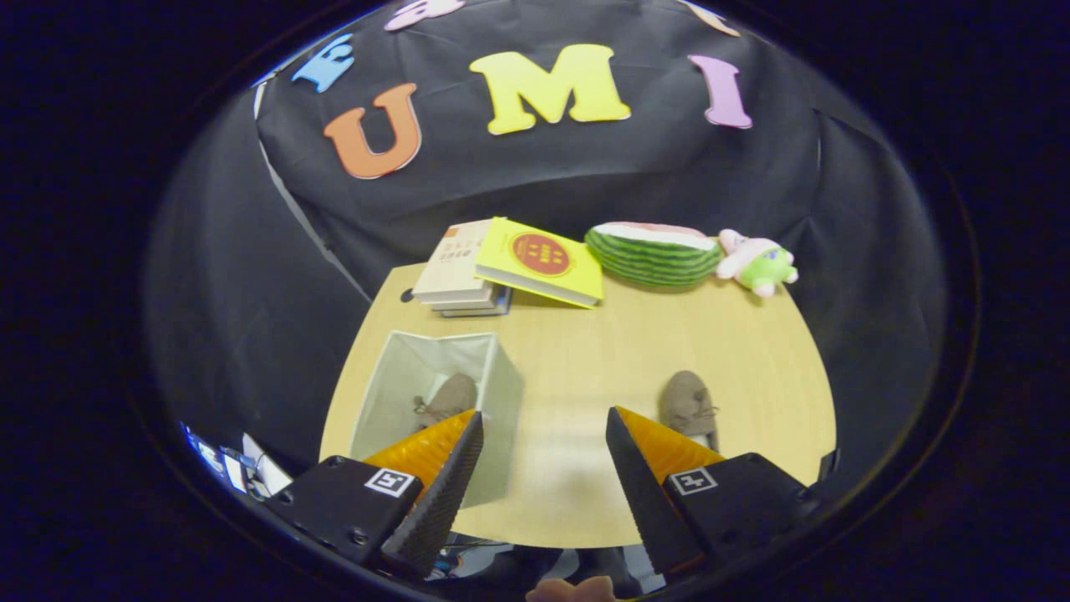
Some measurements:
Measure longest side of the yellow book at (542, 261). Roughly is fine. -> Roughly 10 in.
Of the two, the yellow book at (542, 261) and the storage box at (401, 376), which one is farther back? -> The yellow book.
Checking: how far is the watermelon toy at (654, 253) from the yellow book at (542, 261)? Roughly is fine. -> Roughly 9 in.
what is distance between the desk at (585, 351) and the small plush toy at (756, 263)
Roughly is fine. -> Roughly 18 in.
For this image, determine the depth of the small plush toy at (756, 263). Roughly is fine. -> Roughly 18 in.
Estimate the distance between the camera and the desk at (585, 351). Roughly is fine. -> Roughly 20 in.
